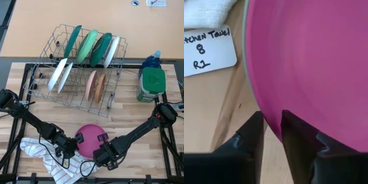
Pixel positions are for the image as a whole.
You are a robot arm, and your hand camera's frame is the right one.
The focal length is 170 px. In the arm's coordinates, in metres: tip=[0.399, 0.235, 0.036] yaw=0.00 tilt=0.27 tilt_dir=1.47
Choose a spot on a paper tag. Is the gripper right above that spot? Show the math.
Paper tag: at (203, 49)
Where the gripper would land: (272, 119)
Gap right in the picture ≈ -0.054 m
Gap up in the picture ≈ 0.050 m
Picture right, in the arm's axes = (cos(yaw), sin(yaw)) = (cos(0.00), sin(0.00)) = (1.000, 0.000)
Picture up, in the arm's axes = (-sin(yaw), cos(yaw)) = (0.000, 1.000)
Move = gap right × picture right + gap up × picture up = -0.054 × (1.000, 0.000) + 0.050 × (0.000, 1.000) = (-0.054, 0.050) m
Goal = tip + move = (0.399, 0.235) + (-0.054, 0.050) = (0.345, 0.285) m
Distance to move = √((-0.054)² + 0.050²) = 0.074 m
Lined up (within 0.02 m)? 0.074 ≥ 0.02, so no
